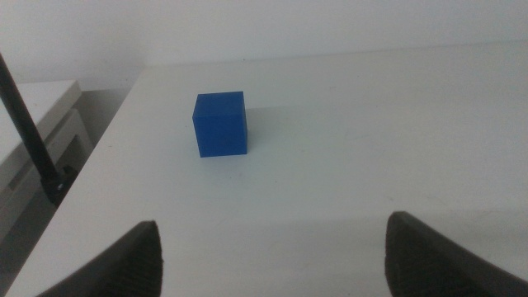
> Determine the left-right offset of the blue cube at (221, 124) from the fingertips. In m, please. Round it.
Left: 0.05 meters.
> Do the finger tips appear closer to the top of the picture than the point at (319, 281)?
Yes.
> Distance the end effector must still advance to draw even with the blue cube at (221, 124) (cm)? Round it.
About 26 centimeters.
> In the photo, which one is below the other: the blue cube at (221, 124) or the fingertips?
The fingertips.
